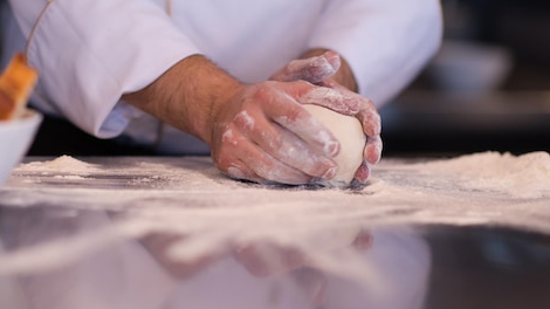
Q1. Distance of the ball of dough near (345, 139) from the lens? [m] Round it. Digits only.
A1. 1.77

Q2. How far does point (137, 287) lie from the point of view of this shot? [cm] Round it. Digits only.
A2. 136

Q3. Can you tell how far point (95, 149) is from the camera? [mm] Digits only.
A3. 2312

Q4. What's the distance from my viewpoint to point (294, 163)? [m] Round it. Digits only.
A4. 1.74

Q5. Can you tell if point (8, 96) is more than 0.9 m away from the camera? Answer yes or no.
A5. Yes

